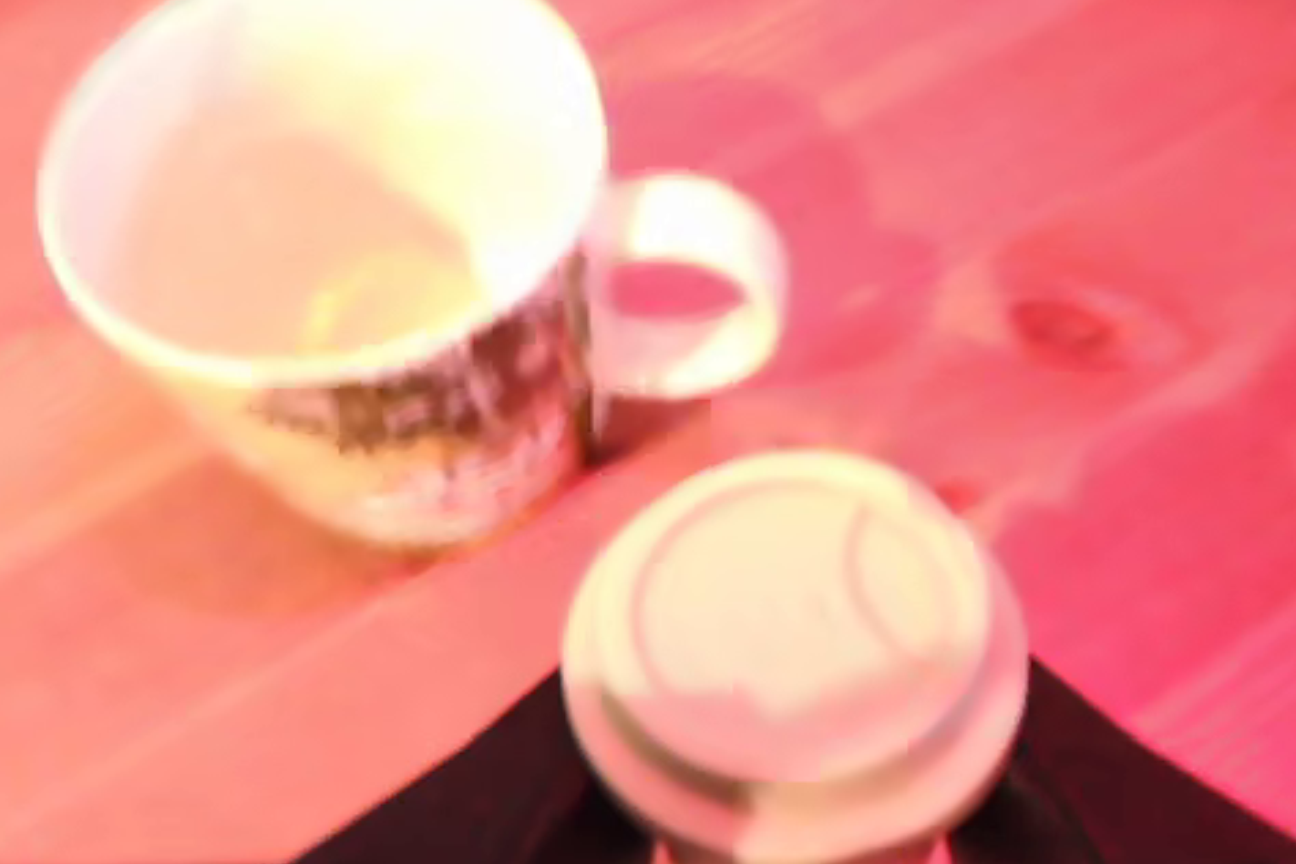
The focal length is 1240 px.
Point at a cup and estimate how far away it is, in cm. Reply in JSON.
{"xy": [334, 209], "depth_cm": 24.3}
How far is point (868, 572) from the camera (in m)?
0.095
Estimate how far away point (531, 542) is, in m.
0.237
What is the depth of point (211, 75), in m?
0.205
